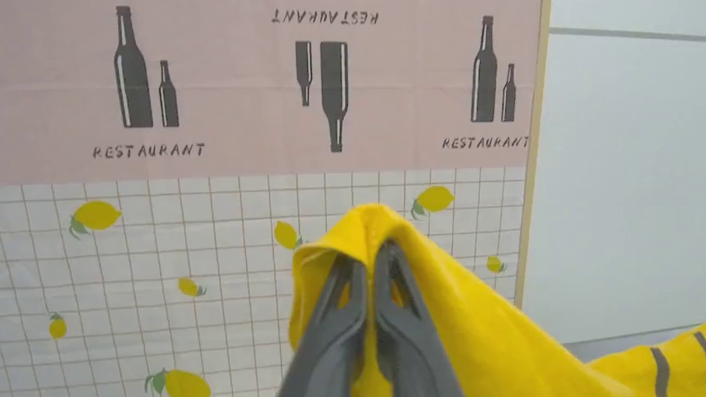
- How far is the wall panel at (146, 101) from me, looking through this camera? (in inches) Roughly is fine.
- 27 in.
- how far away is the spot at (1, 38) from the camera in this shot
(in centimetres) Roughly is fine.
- 62 cm.
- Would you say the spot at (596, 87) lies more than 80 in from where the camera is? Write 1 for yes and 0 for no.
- 0
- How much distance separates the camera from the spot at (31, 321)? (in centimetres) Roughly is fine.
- 71 cm.
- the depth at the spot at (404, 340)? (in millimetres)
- 76 mm.
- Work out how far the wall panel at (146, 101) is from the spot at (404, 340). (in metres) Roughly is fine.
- 0.71 m.
